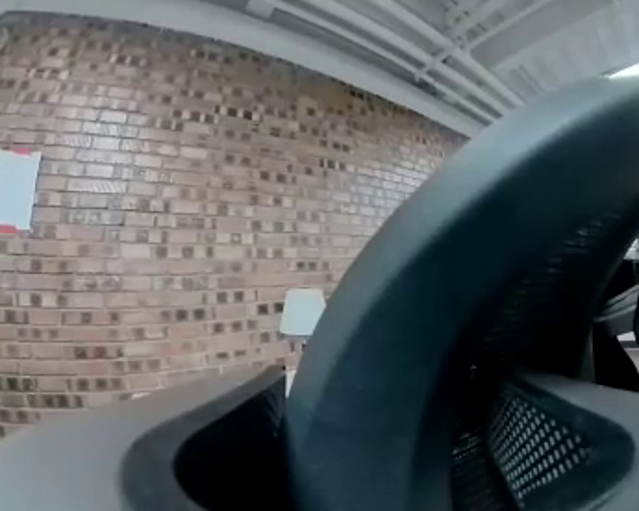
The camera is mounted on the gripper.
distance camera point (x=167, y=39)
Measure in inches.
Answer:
around 43.3 in
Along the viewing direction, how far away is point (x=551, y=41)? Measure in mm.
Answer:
around 1207 mm
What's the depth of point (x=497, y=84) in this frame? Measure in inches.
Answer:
around 62.6 in
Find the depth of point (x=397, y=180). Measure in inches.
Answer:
around 65.4 in
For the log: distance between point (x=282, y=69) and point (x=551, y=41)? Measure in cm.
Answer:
around 188.1 cm
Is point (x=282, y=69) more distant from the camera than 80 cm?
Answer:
yes
